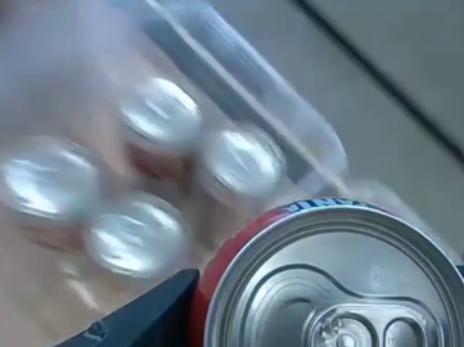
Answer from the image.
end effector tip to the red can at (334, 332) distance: 24 mm
